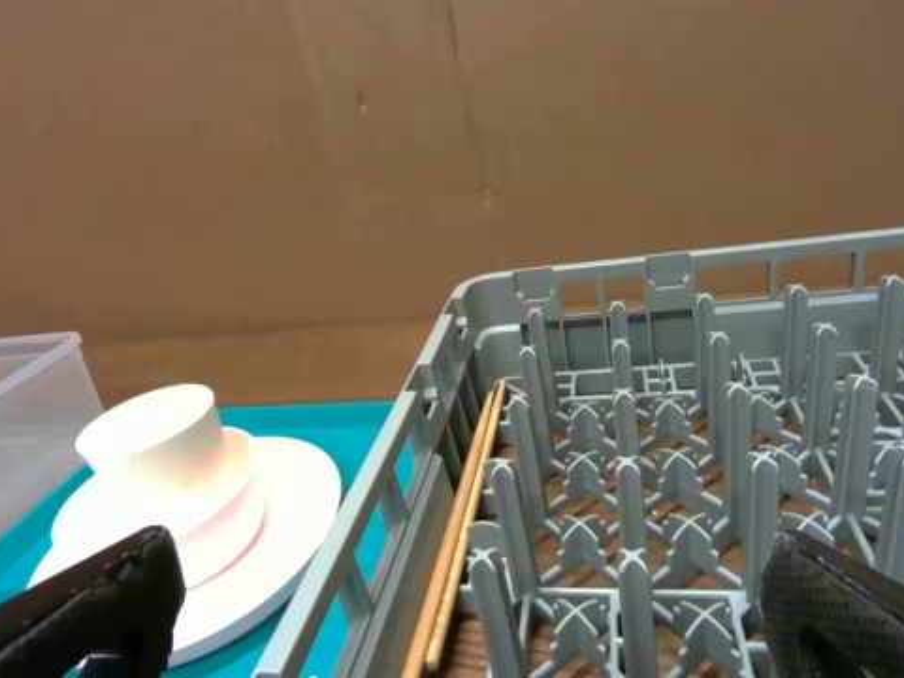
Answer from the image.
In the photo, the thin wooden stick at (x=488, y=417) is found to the right of the gripper.
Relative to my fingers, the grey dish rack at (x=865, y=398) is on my right.
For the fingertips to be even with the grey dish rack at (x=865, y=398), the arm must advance 16.6 cm.
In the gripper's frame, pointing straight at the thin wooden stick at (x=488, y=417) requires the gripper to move down.
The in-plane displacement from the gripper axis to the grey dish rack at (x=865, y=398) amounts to 17.7 cm to the right and 6.7 cm down.
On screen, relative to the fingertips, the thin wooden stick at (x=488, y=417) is higher.
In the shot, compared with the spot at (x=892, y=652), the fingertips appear higher.
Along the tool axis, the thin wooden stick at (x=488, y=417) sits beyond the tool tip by 29.6 cm.
